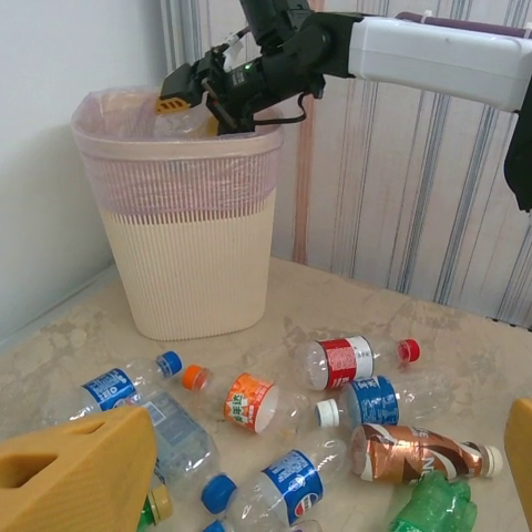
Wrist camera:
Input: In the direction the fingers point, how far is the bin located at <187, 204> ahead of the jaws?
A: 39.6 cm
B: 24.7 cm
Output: A
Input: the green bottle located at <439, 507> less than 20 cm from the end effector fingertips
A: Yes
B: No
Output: B
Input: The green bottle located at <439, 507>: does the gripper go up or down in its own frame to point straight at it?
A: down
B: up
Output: A
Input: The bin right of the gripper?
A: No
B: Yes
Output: A
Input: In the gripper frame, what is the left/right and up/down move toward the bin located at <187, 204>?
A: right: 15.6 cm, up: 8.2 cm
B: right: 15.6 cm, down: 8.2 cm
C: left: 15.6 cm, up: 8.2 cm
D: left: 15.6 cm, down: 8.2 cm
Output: D
